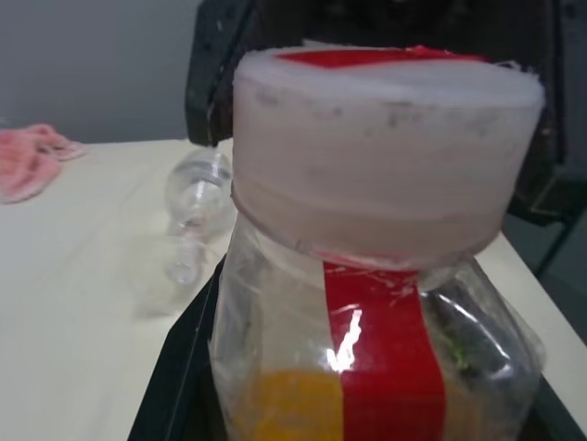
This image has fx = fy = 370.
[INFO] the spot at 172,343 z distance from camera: 2.5 inches.
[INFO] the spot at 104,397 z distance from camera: 8.9 inches.
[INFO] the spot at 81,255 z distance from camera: 14.0 inches.
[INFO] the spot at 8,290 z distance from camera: 12.6 inches.
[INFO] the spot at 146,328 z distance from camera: 10.7 inches.
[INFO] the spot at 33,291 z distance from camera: 12.4 inches.
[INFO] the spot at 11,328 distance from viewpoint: 11.0 inches.
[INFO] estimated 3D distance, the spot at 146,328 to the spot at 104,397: 2.1 inches.
